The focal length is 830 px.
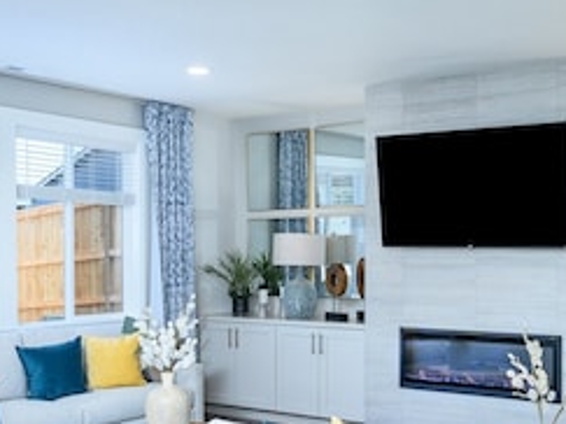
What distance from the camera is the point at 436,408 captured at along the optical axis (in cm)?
568

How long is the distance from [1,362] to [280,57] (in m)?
2.63

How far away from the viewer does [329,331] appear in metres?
6.40

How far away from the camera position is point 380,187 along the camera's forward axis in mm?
5960

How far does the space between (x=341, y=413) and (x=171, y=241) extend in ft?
6.41

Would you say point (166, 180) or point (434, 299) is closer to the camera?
point (434, 299)

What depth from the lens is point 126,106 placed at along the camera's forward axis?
671 cm

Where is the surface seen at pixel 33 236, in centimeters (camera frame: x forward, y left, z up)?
(615, 181, -19)

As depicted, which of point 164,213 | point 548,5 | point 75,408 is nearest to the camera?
point 548,5

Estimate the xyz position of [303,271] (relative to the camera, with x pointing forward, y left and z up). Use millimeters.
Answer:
(7042, -186, -511)

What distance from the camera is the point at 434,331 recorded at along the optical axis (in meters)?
5.76

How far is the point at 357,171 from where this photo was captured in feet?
22.7

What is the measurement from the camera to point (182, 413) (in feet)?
14.4

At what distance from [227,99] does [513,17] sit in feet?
9.66

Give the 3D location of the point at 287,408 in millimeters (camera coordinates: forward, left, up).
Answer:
(6610, -44, -1587)

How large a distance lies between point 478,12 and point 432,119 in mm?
1644

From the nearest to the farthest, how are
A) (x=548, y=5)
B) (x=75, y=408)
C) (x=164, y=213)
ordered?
1. (x=548, y=5)
2. (x=75, y=408)
3. (x=164, y=213)

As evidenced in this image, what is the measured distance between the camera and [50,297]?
6.27 meters

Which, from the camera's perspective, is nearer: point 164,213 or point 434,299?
point 434,299

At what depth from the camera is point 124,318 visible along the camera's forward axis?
6355 mm

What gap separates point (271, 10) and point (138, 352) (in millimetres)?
2642

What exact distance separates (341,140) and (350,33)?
249 cm
